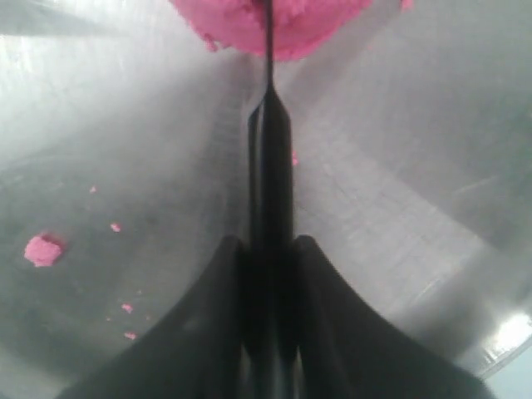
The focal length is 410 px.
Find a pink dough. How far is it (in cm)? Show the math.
Location: (43, 251)
Edge pixels: (32, 262), (54, 236)
Size in the image = sqrt((54 - 32)^2 + (262 - 236)^2) = 34 px
True size ≈ 1.0 cm
Distance from the camera = focal length * true size / size in the image = 410 * 1.0 / 34 = 12.1 cm
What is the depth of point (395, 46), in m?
0.12
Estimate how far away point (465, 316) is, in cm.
13.4
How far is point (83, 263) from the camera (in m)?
0.12
